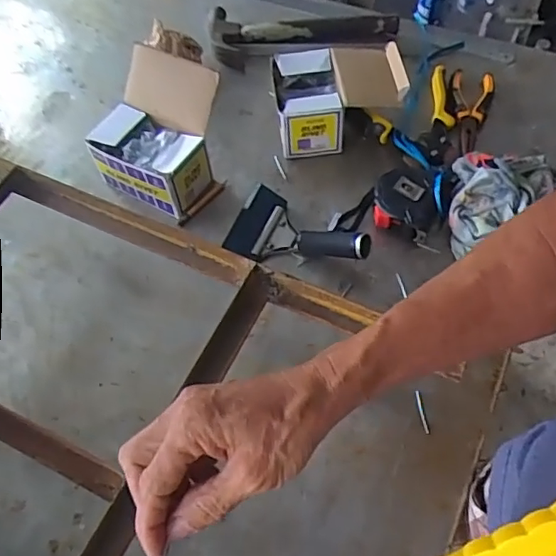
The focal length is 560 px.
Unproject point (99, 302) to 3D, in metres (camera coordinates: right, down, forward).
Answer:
(-0.210, 0.029, 0.659)

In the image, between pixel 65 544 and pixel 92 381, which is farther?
pixel 92 381

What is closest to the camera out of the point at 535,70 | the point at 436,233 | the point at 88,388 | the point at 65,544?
the point at 65,544

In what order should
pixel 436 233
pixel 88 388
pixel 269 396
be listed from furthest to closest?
1. pixel 436 233
2. pixel 88 388
3. pixel 269 396

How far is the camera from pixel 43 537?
21.14 inches

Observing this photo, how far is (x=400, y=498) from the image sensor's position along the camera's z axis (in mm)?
536

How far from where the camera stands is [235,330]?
1.810 ft

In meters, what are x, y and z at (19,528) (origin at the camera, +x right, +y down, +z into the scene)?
(-0.250, 0.243, 0.544)

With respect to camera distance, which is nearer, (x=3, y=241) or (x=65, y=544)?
(x=65, y=544)

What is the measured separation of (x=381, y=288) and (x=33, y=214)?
17.76 inches

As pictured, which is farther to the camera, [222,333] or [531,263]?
[222,333]

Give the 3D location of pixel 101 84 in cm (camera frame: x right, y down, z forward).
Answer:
(-26.9, -29.5, 85.3)

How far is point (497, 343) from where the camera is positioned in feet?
1.201

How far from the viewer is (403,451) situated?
557 mm

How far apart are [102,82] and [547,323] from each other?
73.5 cm

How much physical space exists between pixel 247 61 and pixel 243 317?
46.4 cm

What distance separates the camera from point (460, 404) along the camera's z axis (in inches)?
22.54

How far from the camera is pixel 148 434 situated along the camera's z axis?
13.27 inches

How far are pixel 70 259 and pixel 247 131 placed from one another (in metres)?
0.302

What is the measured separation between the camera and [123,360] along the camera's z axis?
619 mm

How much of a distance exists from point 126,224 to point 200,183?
12.9cm

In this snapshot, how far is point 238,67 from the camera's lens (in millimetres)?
846

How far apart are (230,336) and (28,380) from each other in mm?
245
